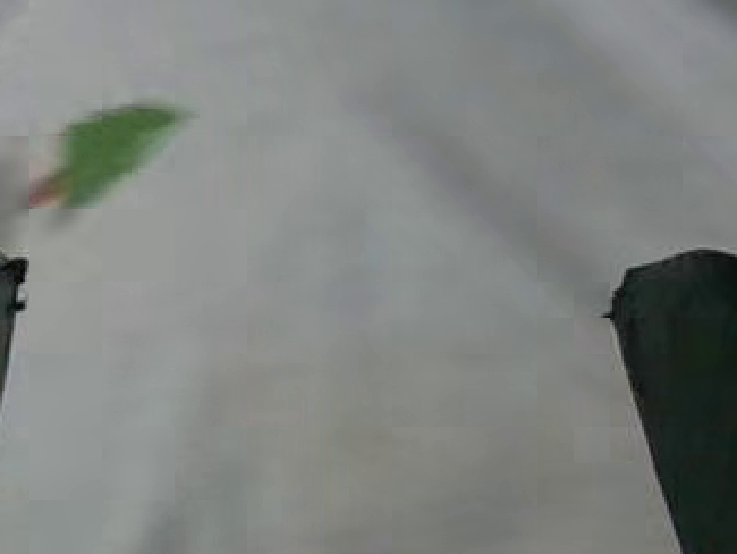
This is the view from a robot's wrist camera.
The camera sees the point at (x=470, y=14) at a depth of 25 centimetres.
The camera sees the point at (x=681, y=144) at a depth of 22 centimetres.
The camera sees the point at (x=427, y=396) at a depth of 19 centimetres.
